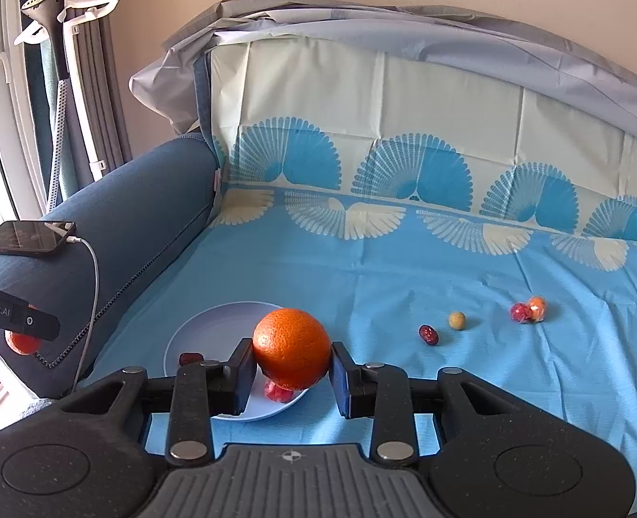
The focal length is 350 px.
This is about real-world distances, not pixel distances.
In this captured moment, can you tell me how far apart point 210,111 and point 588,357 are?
90.8 cm

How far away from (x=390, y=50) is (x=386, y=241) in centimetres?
40.0

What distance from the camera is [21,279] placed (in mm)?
322

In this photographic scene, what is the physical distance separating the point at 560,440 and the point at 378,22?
76.8cm

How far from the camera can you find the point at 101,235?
1.469 ft

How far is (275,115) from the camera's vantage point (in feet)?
2.378

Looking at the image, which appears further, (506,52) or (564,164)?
(564,164)

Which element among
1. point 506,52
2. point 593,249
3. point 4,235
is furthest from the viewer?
point 593,249

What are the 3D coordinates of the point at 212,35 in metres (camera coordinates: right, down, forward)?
(-0.238, -0.525, 0.675)

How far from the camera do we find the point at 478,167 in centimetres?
69.6

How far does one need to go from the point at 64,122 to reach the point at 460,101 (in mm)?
982

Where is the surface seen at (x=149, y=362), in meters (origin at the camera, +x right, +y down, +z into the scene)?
(-0.219, 0.135, 0.407)

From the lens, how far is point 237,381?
0.316ft

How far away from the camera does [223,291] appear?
0.541 metres

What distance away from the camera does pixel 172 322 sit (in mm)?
472

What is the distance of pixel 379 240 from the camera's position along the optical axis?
67.1 cm

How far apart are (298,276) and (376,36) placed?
50.8 cm

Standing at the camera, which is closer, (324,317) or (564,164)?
(324,317)

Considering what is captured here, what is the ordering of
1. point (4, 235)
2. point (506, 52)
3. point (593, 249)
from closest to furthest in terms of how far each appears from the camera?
point (4, 235) < point (506, 52) < point (593, 249)

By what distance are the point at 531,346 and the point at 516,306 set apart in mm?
72

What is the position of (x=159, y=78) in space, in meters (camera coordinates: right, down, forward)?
(-0.374, -0.438, 0.698)

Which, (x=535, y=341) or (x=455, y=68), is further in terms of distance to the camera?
(x=455, y=68)

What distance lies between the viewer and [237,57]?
2.284ft
